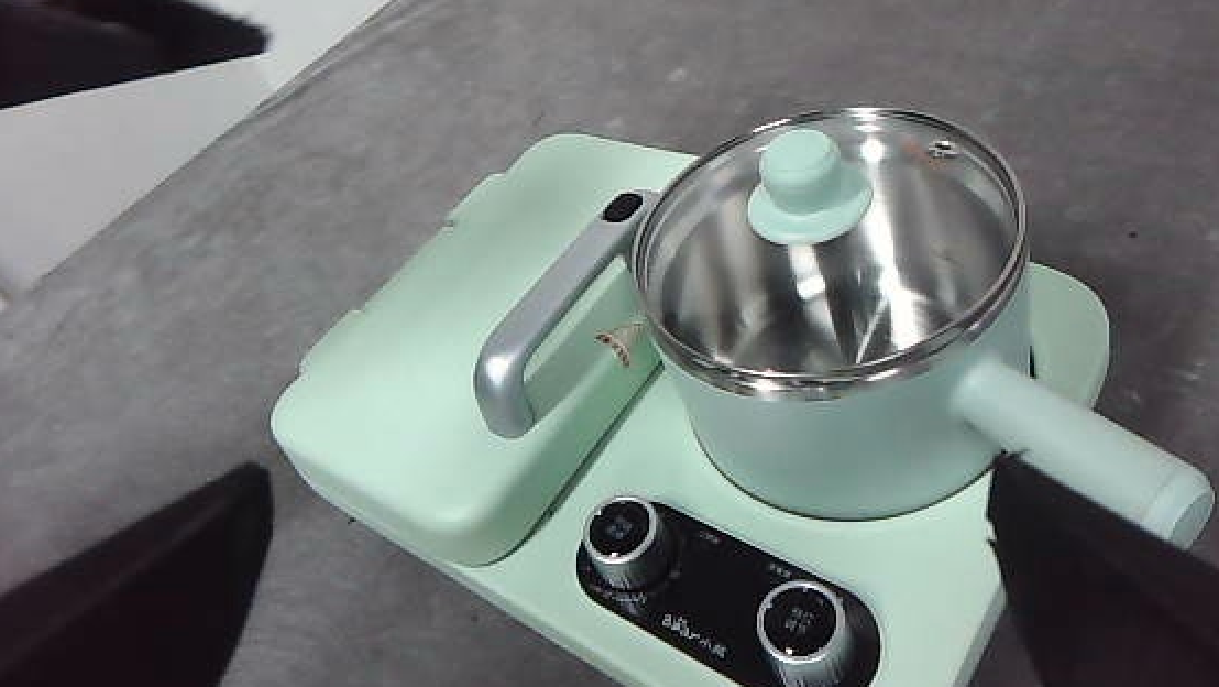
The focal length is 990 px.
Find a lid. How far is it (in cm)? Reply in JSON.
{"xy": [835, 245], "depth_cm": 38.6}
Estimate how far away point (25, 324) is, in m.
0.816
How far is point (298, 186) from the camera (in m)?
0.852
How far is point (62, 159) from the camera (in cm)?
146.6
